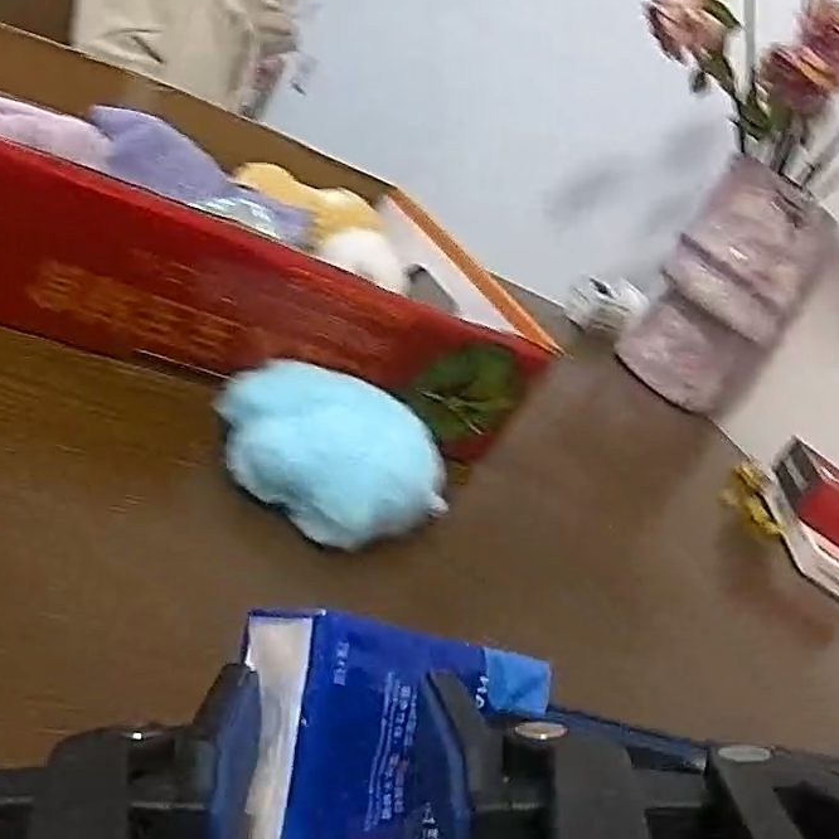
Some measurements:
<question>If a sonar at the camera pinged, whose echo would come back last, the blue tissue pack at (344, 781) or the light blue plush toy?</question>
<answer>the light blue plush toy</answer>
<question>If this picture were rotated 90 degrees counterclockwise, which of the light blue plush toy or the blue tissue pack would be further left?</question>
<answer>the light blue plush toy</answer>
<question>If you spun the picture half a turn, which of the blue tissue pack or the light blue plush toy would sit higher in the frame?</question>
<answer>the blue tissue pack</answer>
